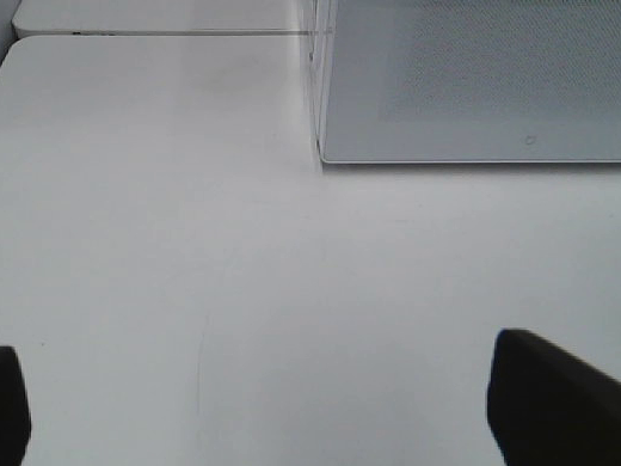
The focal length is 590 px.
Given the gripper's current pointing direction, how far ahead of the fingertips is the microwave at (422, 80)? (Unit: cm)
Roughly 37.5 cm ahead of the tips.

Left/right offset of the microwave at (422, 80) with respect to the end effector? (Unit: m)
That's 0.131 m to the right.

